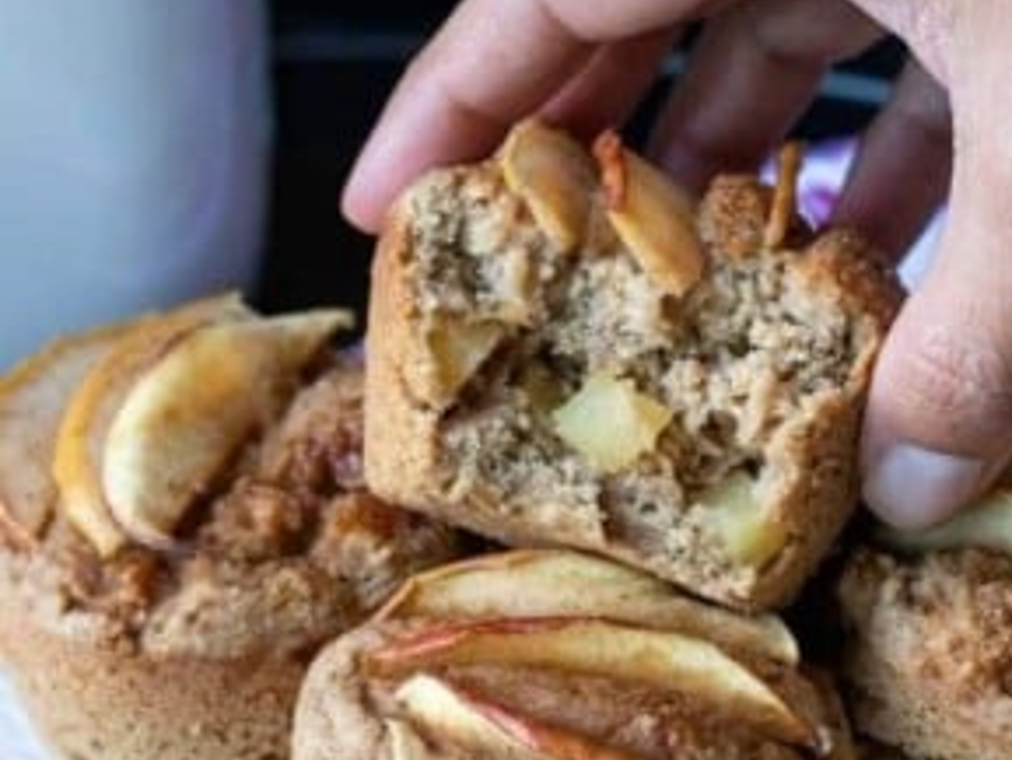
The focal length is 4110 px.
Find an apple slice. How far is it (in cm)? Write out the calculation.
Pixel: (607, 660)
Edges: (372, 653), (817, 733)
Size in pixels = √((817 - 372)² + (733 - 653)²) = 452 px
Physical size ≈ 5.8 cm
Depth = focal length · physical size / size in pixels = 4110 · 5.8 / 452 = 52.7 cm
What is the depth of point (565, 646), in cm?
52.5
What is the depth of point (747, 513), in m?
0.534
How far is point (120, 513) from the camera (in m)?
0.556
